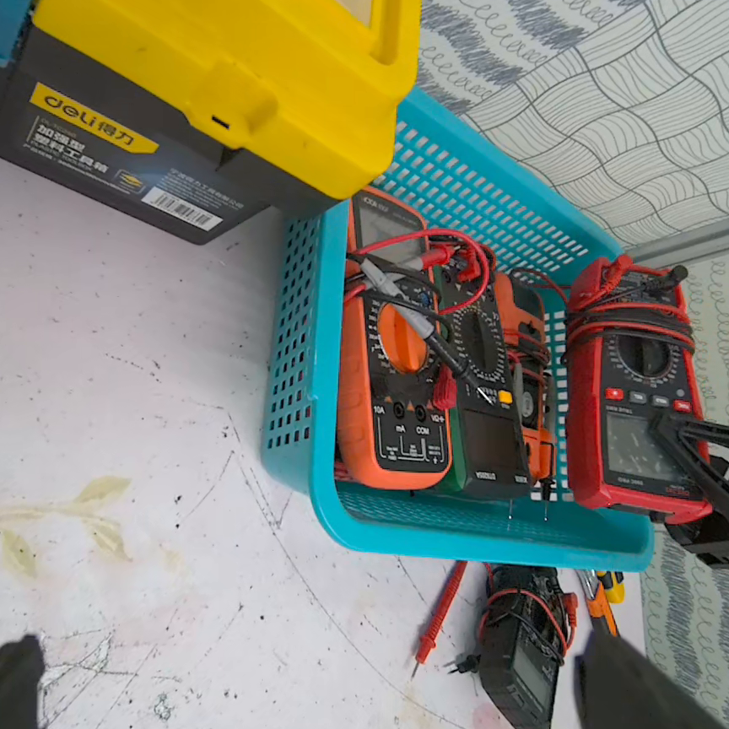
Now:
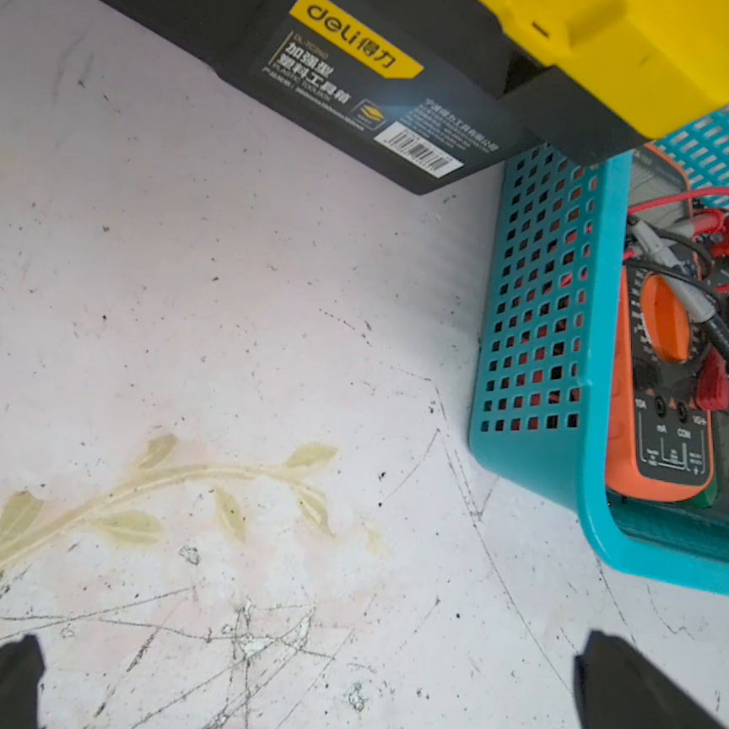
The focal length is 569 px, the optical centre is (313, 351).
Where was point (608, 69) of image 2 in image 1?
[283, 150]
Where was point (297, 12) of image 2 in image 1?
[36, 101]
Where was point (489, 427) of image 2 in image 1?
[273, 443]
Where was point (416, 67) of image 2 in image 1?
[152, 145]
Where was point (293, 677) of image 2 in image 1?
[94, 698]
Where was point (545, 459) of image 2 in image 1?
[303, 465]
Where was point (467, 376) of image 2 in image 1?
[258, 401]
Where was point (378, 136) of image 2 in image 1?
[144, 198]
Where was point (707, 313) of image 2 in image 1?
[428, 330]
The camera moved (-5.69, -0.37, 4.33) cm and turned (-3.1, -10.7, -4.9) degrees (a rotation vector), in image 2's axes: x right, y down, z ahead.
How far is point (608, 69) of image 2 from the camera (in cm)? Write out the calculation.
Match in image 1: (283, 150)
Lens distortion: small, but non-square pixels can throw off triangulation
Estimated depth ≈ 18.2 cm
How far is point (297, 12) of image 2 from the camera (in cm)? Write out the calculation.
Match in image 1: (36, 101)
Lens distortion: small, but non-square pixels can throw off triangulation
Estimated depth ≈ 21.3 cm
